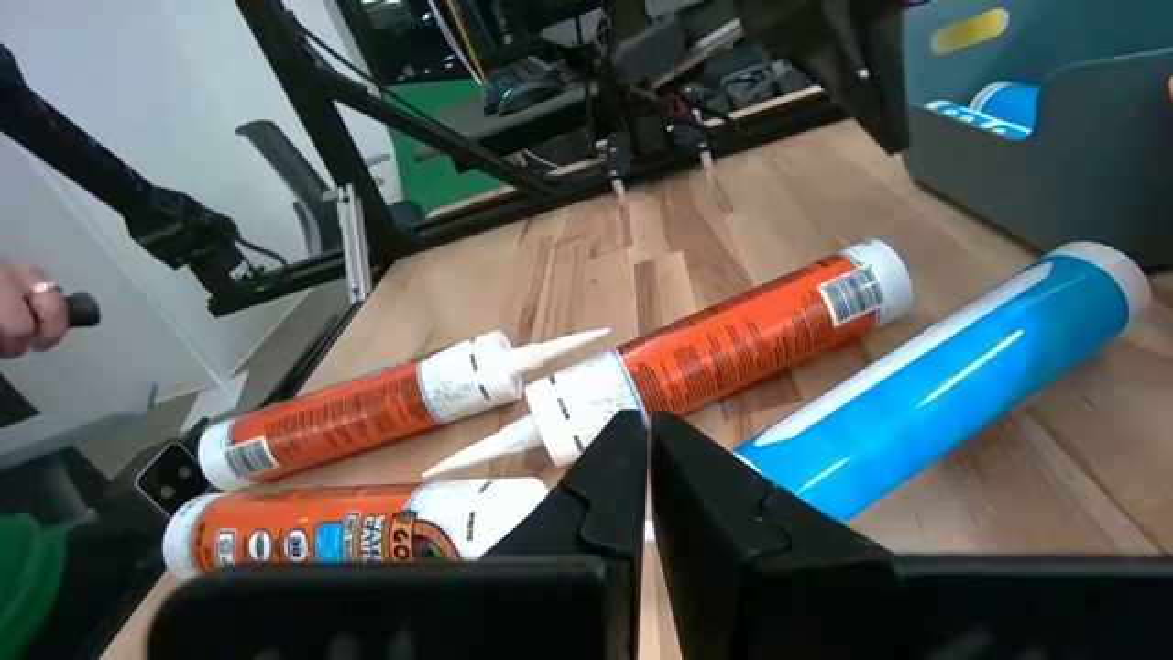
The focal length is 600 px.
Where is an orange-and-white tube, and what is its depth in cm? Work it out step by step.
Position in the image: (363, 413)
Edge pixels: (203, 466), (608, 331)
Size in the image = sqrt((608 - 203)^2 + (466 - 331)^2) = 427 px
Physical size ≈ 29.3 cm
Distance = focal length * physical size / size in the image = 600 * 29.3 / 427 = 41.2 cm
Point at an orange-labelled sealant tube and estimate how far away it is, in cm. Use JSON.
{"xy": [446, 519], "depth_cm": 26.7}
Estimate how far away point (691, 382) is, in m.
0.321
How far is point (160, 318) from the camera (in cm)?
281.6
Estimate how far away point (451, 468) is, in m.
0.371
